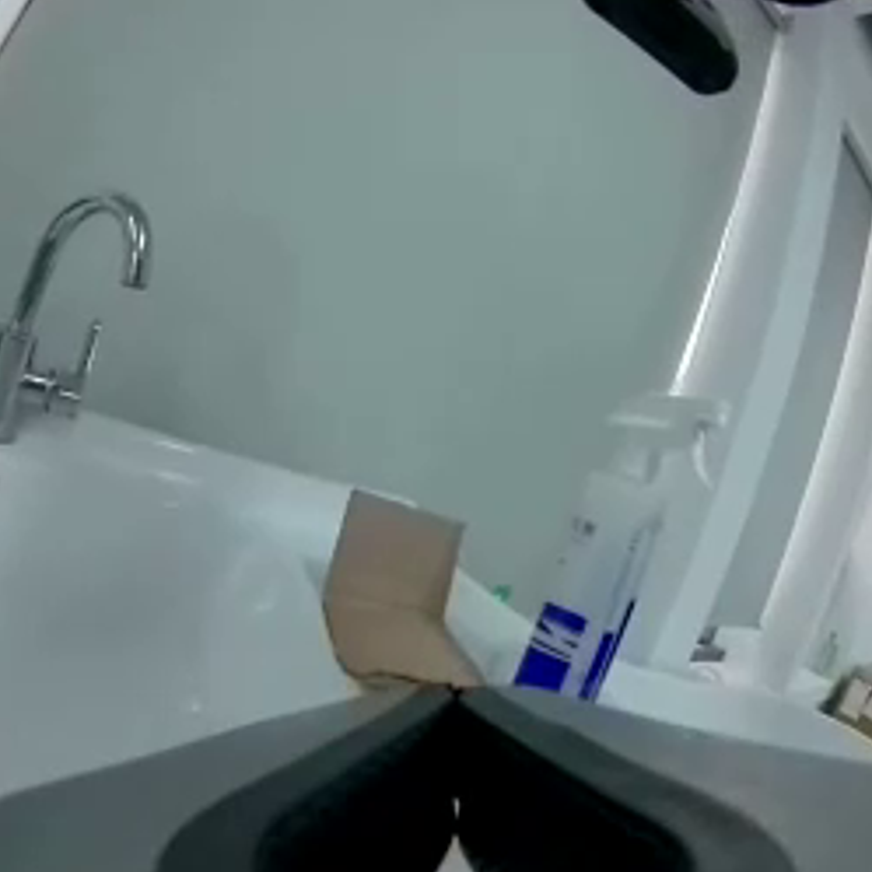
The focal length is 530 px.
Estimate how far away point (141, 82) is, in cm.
59.9
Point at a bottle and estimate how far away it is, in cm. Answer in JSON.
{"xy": [625, 499], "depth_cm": 33.7}
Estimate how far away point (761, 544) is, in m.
1.75
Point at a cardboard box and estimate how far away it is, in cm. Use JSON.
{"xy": [393, 565], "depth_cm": 46.4}
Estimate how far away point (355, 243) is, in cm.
81.9
